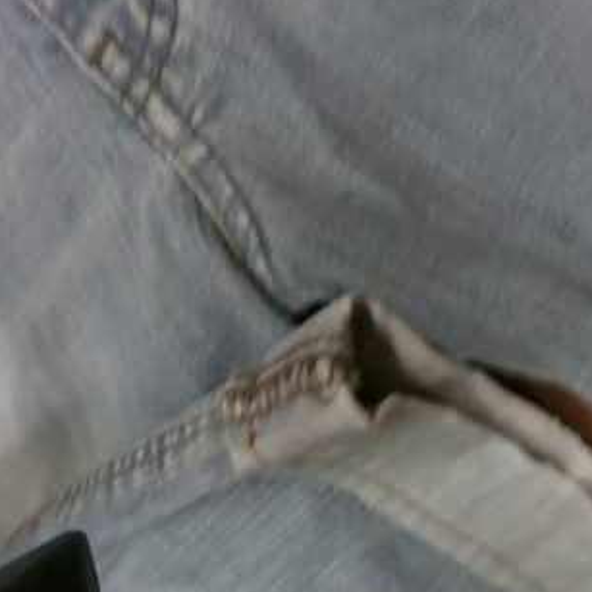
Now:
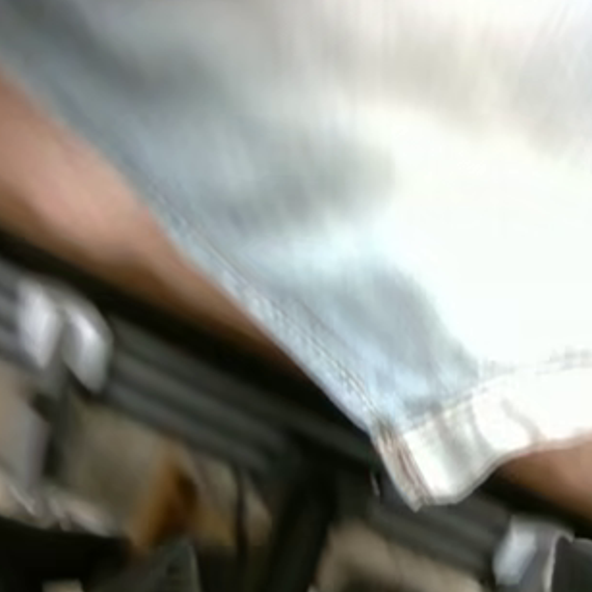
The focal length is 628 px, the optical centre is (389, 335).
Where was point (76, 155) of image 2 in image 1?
out of view
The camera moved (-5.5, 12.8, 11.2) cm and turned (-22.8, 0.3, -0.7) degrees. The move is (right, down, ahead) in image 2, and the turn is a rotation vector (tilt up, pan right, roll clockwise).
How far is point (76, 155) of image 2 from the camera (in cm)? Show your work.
In image 1: out of view, so can't triangulate
Depth by eye ≈ 20.3 cm
